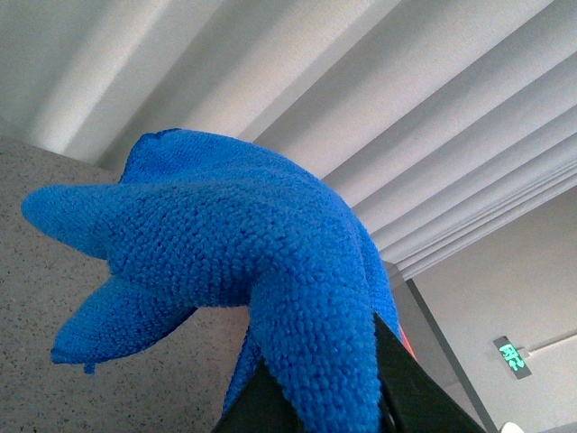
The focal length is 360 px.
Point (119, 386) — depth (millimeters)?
I'd say 318 millimeters.
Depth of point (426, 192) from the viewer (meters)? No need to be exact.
About 0.79 meters from the camera.
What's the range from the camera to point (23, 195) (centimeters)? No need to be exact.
Around 36 centimeters.
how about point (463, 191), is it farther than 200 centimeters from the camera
nope
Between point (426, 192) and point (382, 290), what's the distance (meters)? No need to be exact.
I get 0.75 meters.
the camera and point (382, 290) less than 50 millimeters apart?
nope
